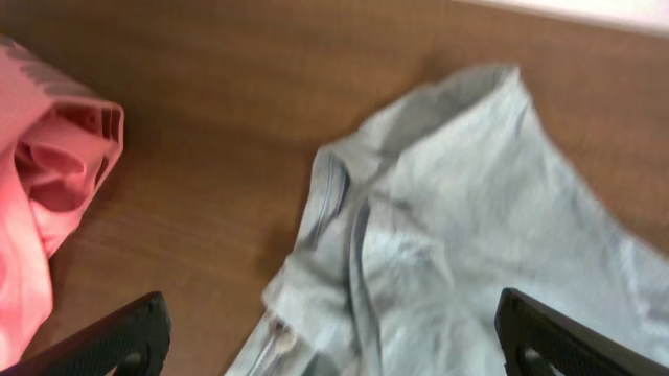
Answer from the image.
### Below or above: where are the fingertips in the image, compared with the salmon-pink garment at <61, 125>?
Below

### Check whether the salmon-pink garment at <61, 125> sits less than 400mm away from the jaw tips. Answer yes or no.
Yes

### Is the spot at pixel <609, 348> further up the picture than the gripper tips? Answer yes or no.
No

